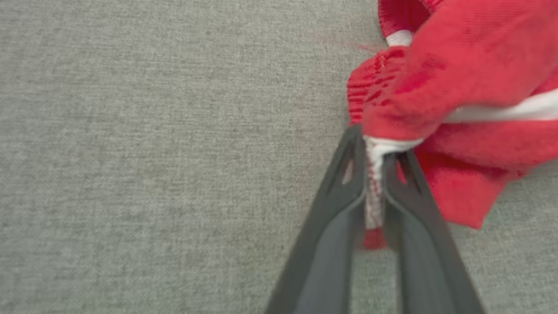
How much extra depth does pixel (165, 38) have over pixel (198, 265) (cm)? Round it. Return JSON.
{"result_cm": 5}
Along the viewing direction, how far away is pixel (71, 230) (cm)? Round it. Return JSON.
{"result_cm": 13}
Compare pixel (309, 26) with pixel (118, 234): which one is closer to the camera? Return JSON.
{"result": "pixel (118, 234)"}
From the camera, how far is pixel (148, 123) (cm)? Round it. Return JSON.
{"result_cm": 15}
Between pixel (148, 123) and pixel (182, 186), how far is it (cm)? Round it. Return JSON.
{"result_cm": 3}
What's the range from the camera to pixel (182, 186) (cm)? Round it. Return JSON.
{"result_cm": 13}
